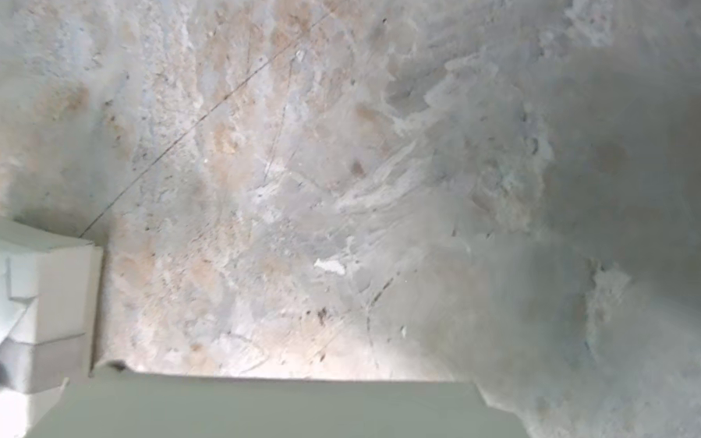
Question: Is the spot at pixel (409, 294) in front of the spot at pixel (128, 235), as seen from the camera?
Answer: yes

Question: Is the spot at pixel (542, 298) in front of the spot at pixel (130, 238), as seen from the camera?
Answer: yes

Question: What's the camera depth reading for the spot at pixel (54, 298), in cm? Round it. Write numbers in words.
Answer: nineteen centimetres

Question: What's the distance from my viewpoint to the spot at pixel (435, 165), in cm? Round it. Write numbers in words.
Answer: eighteen centimetres

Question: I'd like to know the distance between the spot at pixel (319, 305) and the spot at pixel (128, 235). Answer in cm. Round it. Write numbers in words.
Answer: nine centimetres

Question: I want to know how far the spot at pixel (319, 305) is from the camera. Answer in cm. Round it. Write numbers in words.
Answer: nineteen centimetres

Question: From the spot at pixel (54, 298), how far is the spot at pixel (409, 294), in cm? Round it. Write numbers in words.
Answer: thirteen centimetres

